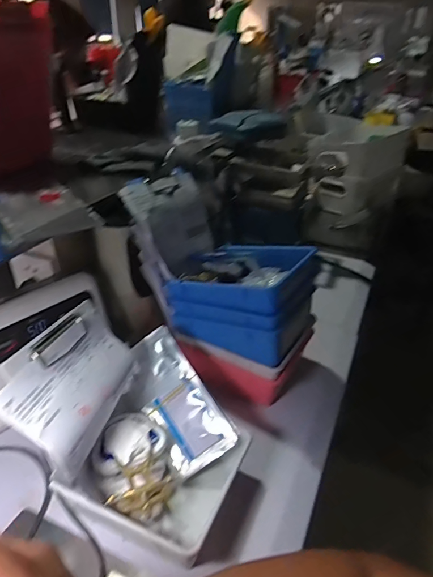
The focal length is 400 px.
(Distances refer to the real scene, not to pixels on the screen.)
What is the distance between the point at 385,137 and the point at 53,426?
1.172 metres

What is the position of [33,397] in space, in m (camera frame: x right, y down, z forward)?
(-0.167, 0.100, 0.361)

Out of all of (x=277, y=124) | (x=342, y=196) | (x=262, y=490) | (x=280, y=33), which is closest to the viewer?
(x=262, y=490)

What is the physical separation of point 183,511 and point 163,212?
37.1cm

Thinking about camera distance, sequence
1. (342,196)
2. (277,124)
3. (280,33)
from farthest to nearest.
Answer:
(280,33) > (342,196) > (277,124)

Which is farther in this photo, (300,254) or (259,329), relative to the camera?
(300,254)

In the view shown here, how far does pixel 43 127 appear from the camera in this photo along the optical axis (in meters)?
0.668

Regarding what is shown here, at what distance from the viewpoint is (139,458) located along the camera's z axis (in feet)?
1.432

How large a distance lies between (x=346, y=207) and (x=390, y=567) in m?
0.939

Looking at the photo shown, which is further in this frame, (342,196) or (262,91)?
(262,91)

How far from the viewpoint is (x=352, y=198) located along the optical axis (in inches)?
43.36

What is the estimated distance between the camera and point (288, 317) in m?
0.519

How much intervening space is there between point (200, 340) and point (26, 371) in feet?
0.822

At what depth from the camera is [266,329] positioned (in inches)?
19.69

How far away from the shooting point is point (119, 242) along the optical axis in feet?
2.099

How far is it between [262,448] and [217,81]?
99.0 cm

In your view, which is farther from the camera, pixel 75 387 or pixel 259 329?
pixel 259 329

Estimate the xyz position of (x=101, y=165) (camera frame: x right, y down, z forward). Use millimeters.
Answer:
(-199, -212, 711)

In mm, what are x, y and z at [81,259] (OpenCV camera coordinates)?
(-211, -45, 634)

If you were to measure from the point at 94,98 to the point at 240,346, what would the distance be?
736 millimetres

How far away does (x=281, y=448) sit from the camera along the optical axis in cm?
50.3

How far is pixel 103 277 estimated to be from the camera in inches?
25.92

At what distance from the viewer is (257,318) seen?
0.496 metres
